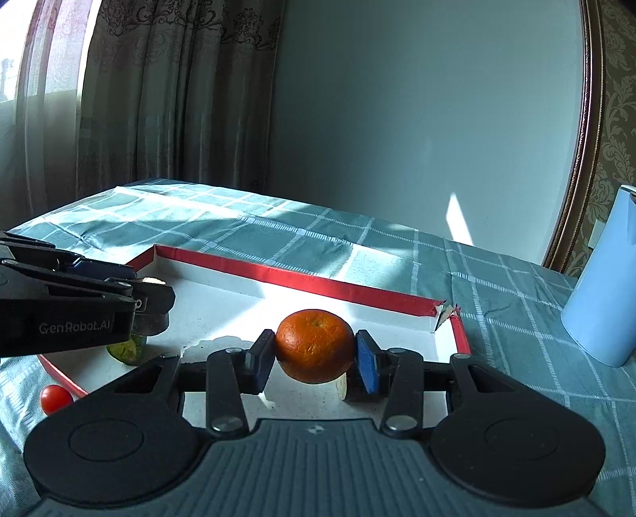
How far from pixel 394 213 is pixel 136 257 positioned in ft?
3.131

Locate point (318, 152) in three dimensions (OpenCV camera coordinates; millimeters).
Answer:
(13, -461, 1164)

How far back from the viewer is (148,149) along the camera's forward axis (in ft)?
2.627

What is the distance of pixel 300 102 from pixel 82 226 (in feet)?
3.366

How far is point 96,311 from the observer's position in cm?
8.4

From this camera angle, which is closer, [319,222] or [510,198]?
[319,222]

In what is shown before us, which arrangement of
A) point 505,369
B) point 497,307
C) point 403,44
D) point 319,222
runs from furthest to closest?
point 403,44 > point 319,222 > point 497,307 > point 505,369

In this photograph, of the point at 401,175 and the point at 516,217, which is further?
the point at 401,175

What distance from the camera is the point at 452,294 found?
353 mm

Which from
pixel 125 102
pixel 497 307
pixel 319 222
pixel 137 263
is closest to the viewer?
pixel 137 263

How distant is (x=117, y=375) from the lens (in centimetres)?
17.7

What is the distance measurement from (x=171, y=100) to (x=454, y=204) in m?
1.025

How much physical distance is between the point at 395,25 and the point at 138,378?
48.58 inches

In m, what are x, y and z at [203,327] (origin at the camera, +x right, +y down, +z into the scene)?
(-0.097, 0.054, 0.242)

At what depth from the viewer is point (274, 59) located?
1097mm

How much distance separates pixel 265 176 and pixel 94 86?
0.879 m

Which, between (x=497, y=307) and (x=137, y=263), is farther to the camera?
(x=497, y=307)

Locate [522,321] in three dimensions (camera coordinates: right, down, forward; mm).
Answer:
(267, 73, 311)

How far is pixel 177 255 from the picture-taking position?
0.972 ft

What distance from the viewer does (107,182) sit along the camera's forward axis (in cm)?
80.6

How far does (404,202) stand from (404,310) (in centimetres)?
84.5

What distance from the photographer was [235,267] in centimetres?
29.0

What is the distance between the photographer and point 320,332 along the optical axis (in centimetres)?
13.0
